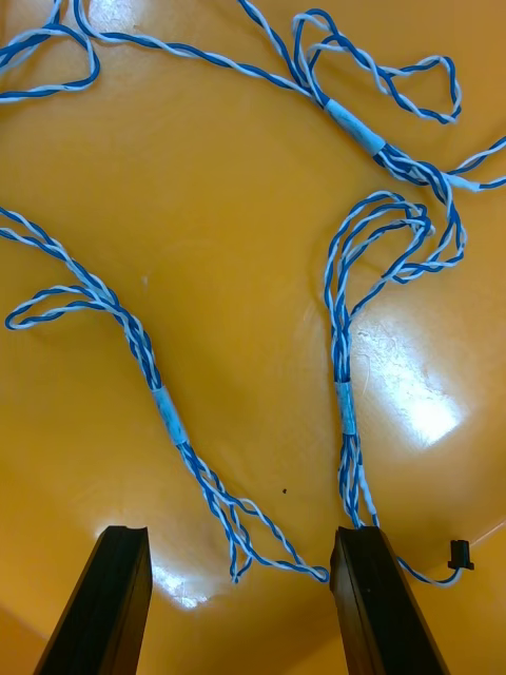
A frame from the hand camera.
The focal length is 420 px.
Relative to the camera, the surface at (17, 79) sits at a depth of 11 cm.
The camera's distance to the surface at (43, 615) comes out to 16 cm.
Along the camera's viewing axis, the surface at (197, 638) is 17 cm out.
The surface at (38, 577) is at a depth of 15 cm.
